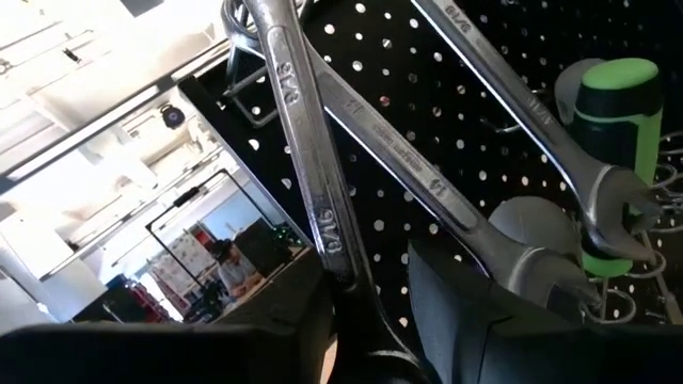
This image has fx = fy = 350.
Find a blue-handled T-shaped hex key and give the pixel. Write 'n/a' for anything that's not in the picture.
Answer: n/a
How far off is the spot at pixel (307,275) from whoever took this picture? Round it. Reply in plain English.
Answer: I'd say 3 inches.
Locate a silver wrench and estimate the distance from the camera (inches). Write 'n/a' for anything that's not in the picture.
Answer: (304,139), 3 inches
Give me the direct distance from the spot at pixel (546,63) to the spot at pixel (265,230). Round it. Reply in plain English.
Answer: About 122 inches, straight-line.
